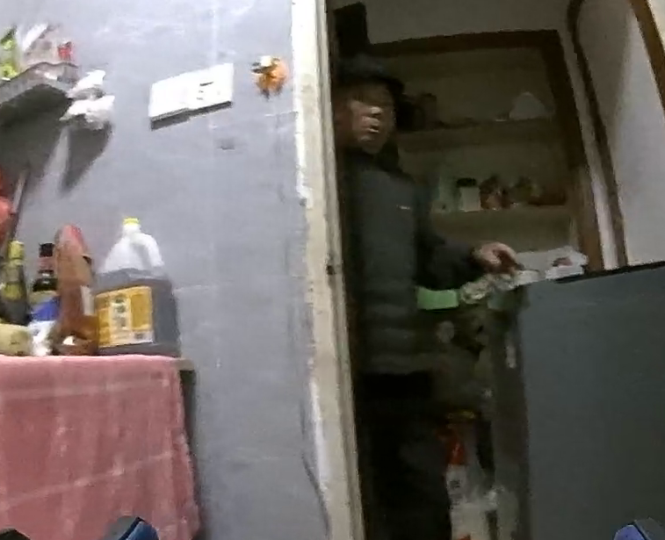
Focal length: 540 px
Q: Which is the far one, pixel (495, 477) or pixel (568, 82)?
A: pixel (568, 82)
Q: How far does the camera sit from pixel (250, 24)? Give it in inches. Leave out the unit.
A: 39.0
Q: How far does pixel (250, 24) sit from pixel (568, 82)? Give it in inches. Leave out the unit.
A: 62.1
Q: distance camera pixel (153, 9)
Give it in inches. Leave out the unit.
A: 41.7
